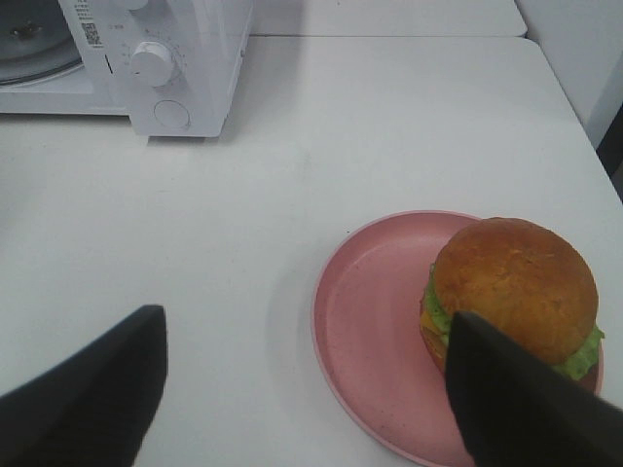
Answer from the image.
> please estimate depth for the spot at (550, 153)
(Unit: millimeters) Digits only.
508
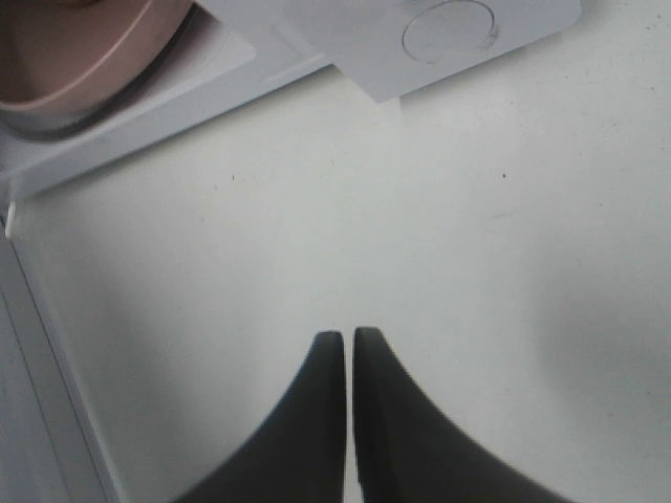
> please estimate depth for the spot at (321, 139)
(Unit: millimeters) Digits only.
277
